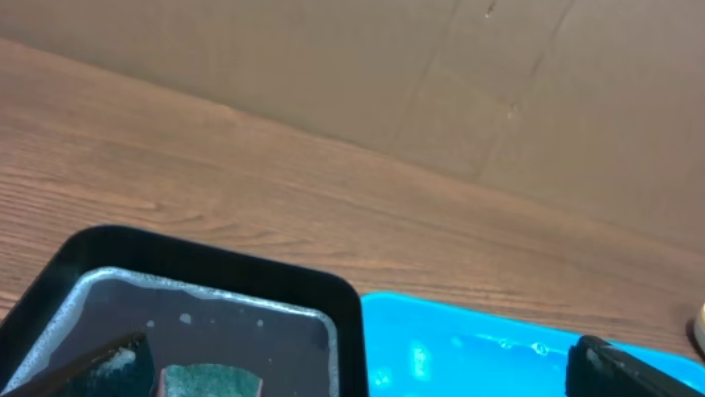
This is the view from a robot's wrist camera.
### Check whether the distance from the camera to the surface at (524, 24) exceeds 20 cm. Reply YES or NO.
YES.

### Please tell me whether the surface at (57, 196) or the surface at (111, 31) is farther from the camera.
surface at (111, 31)

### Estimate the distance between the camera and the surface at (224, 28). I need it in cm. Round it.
55

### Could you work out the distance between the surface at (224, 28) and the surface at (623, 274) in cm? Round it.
62

